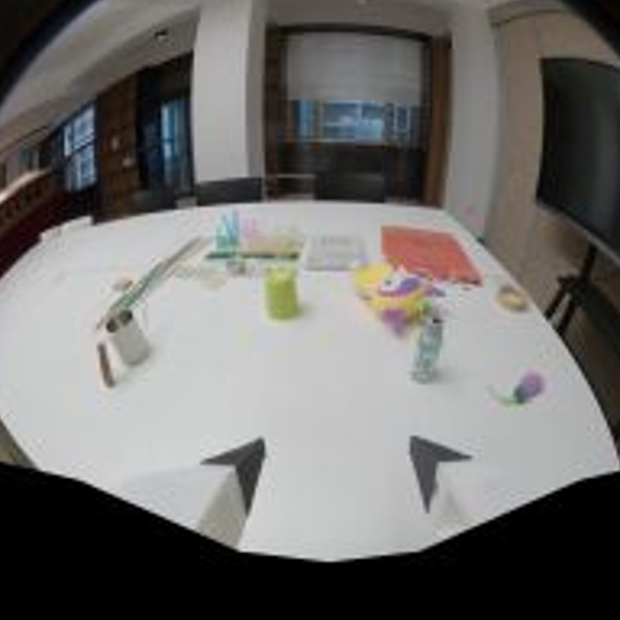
Is the separation between the spot at <324, 363> and the camera under 24 centimetres? No.
Is the separation between the white table seen at <340, 414> and the camera under 25 centimetres? No.
Is the separation between the yellow-green cup seen at <282, 292> and the camera under 23 centimetres? No.
Is the separation between the small white vessel seen at <127, 337> and the camera under 70 centimetres? Yes.
Is the separation between the orange sheet seen at <431, 253> and the camera under 170 centimetres? Yes.
Is the separation between the long wooden stick seen at <150, 282> and the camera under 160 centimetres? Yes.
